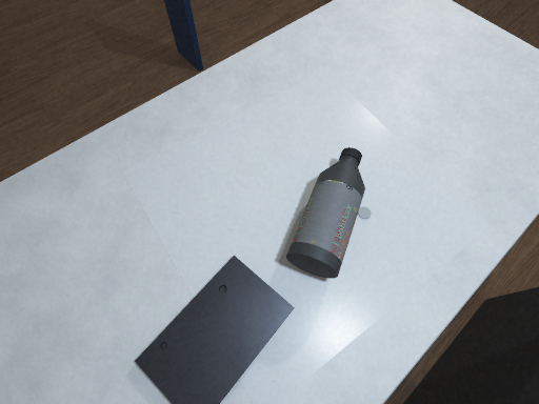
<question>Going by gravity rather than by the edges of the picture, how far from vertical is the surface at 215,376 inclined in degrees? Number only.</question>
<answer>90</answer>
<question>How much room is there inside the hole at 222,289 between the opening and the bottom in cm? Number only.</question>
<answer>0.7</answer>
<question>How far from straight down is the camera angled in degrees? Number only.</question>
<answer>26</answer>
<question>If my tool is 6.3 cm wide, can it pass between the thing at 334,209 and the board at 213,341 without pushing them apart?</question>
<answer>No.</answer>
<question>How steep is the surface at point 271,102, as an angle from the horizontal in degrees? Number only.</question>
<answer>0</answer>
